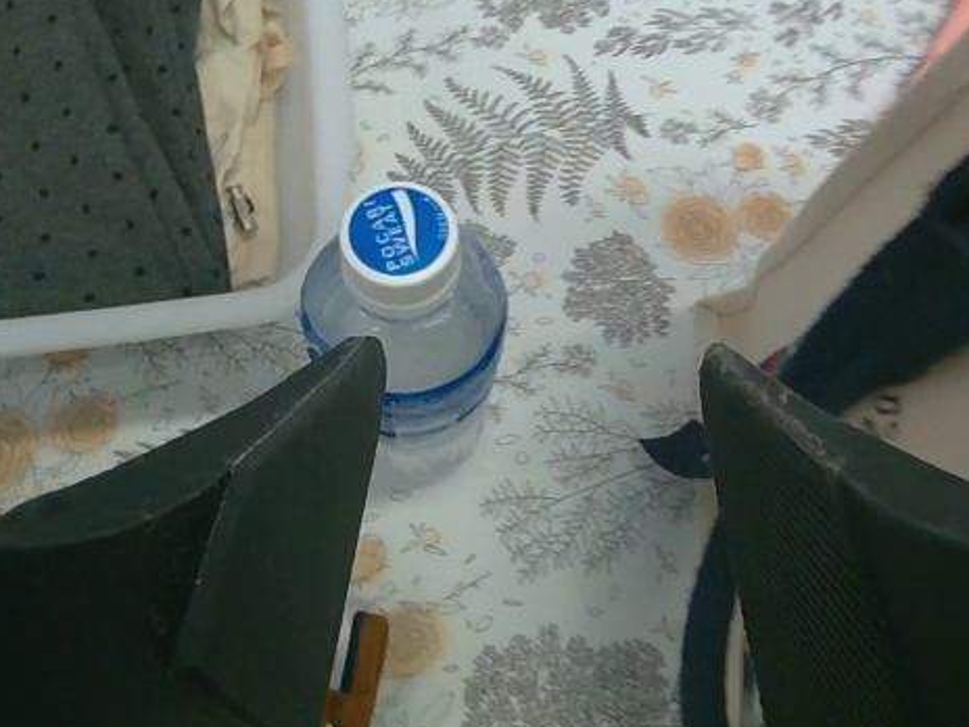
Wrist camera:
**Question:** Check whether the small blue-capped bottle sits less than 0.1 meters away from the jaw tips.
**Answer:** Yes.

